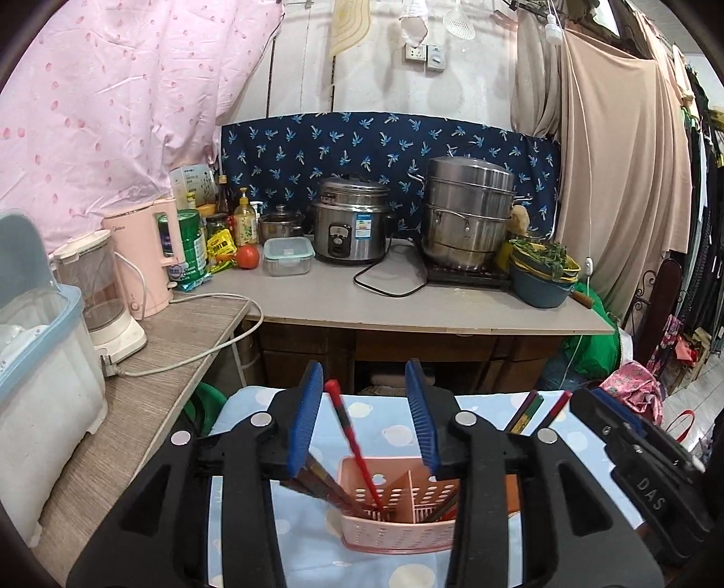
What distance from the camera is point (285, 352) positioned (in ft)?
2.570

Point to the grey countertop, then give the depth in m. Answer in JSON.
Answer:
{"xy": [430, 303], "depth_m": 0.690}

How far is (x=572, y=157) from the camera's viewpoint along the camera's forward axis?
774mm

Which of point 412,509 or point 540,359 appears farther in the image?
point 540,359

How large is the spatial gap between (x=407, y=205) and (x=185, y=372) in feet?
3.193

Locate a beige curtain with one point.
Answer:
[625, 181]

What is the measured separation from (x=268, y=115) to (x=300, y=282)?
811mm

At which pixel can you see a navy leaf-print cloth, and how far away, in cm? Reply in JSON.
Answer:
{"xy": [389, 149], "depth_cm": 95.4}

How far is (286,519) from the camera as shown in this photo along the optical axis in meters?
0.245

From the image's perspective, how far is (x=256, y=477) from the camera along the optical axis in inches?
2.09

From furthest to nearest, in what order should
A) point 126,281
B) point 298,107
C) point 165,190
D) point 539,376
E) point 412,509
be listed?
1. point 298,107
2. point 539,376
3. point 165,190
4. point 126,281
5. point 412,509

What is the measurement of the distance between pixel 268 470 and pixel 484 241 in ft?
2.619

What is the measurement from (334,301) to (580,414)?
58.9 centimetres

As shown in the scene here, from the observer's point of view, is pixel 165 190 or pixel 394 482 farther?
pixel 165 190

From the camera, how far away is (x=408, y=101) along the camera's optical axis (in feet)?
3.133

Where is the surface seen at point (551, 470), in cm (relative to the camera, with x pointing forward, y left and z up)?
(5.1, -5.2, -4.8)

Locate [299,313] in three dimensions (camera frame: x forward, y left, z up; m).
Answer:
(0.615, 0.143, -0.046)

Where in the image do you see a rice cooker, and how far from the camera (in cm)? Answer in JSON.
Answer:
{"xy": [351, 226], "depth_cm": 80.7}

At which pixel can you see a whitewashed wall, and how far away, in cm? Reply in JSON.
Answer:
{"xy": [376, 77], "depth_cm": 90.9}

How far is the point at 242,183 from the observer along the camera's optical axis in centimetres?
104.1

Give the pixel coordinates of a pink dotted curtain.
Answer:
(113, 113)

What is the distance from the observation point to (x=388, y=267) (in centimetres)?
88.4

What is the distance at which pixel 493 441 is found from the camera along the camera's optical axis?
66mm
